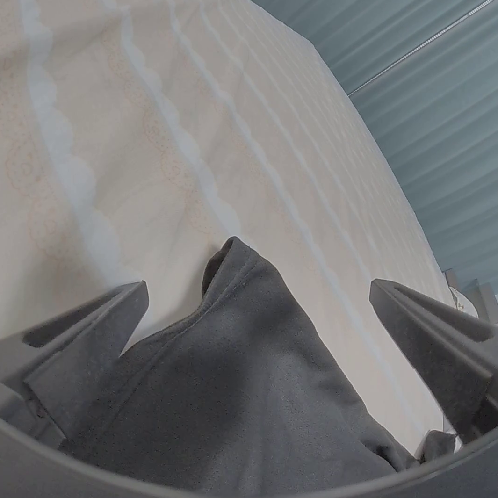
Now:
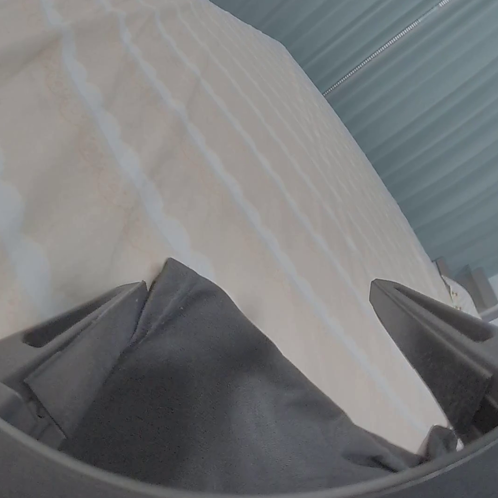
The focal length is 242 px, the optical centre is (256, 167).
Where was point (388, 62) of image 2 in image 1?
[413, 69]
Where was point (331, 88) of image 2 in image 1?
[354, 90]
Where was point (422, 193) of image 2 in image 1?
[437, 202]
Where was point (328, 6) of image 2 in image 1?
[357, 8]
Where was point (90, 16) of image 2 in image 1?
[143, 3]
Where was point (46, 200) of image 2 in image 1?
[114, 176]
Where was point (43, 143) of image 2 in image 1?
[110, 122]
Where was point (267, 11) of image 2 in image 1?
[295, 9]
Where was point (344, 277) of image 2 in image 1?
[366, 273]
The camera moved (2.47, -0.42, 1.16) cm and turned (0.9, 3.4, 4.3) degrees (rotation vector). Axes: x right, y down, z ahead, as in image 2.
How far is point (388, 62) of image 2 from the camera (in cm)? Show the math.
Match in image 1: (413, 69)
Lens distortion: too large to triangulate
Depth ≈ 110.8 cm
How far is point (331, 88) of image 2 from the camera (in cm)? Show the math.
Match in image 1: (354, 90)
Lens distortion: too large to triangulate
Depth ≈ 126.3 cm
